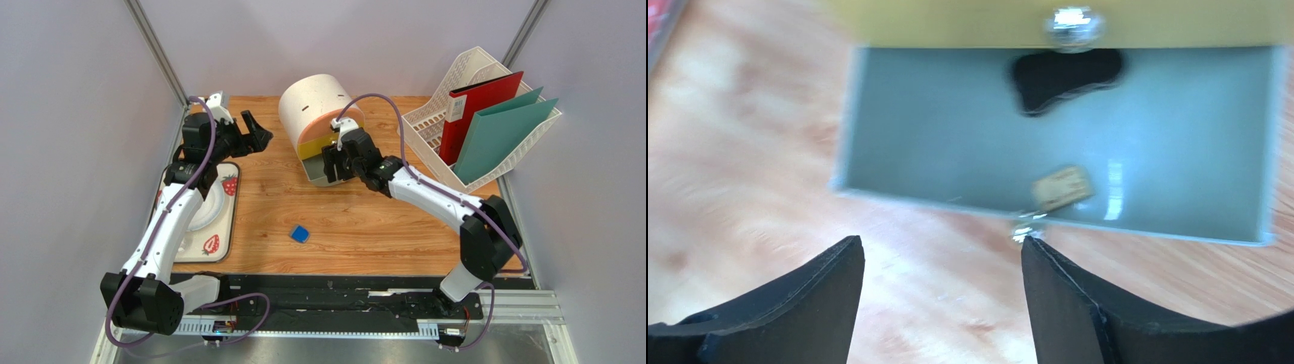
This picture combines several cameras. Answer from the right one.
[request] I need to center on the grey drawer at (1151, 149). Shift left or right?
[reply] right
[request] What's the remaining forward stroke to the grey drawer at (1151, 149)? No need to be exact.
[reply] 4in
